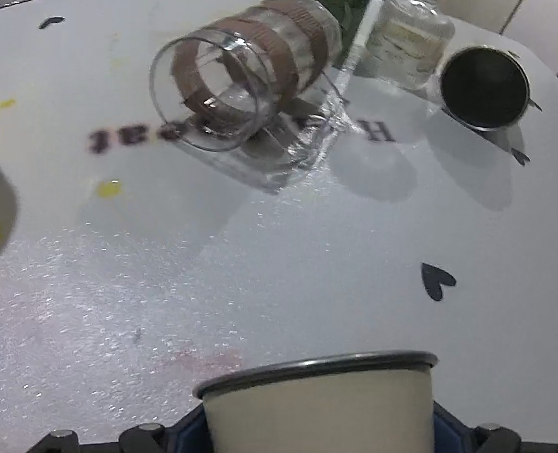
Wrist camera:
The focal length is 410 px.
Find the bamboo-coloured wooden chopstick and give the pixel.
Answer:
Can't see any bamboo-coloured wooden chopstick
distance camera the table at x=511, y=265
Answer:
Roughly 238 mm
